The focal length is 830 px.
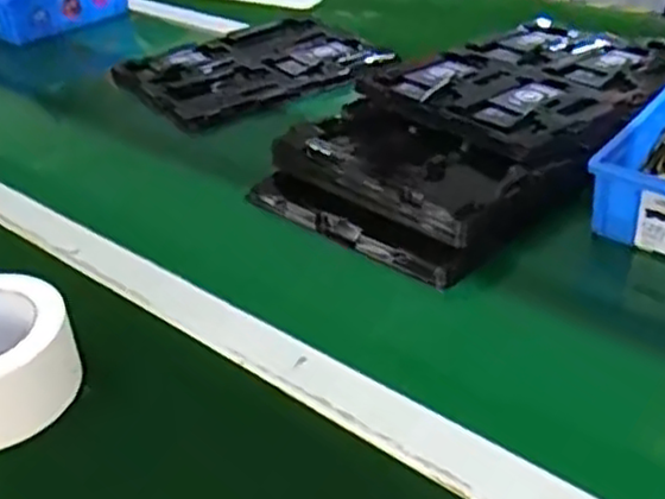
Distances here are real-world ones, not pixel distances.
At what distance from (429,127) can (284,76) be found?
0.261m

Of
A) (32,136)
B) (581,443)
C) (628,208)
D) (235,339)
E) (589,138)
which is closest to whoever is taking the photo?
(235,339)

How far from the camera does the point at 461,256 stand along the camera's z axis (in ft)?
2.049

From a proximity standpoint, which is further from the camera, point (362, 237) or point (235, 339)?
point (362, 237)

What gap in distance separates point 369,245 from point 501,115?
0.637ft

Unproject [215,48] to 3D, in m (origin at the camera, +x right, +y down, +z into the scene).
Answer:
(-0.149, -0.256, 1.064)

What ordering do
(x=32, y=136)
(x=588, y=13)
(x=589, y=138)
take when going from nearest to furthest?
1. (x=589, y=138)
2. (x=588, y=13)
3. (x=32, y=136)

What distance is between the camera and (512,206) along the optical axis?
642 millimetres

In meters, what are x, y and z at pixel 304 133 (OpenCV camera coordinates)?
(-0.025, -0.103, 0.747)

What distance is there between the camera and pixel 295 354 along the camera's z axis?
539mm

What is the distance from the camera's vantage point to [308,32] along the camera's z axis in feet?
3.521

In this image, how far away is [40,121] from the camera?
5.147 ft

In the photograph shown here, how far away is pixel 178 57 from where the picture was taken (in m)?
1.004

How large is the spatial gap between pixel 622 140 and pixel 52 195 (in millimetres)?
1349

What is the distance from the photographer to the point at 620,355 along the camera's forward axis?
819 mm

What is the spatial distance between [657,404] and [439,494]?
1.468ft

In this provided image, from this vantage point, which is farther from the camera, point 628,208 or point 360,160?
point 360,160

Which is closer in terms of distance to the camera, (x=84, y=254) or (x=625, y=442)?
(x=84, y=254)

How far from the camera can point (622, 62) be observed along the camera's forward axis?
82.9 centimetres

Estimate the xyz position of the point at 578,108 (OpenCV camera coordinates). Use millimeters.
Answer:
(216, -124, 737)

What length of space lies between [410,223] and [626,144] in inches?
7.66

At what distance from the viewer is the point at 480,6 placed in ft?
3.836

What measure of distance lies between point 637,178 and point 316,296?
38.2 cm
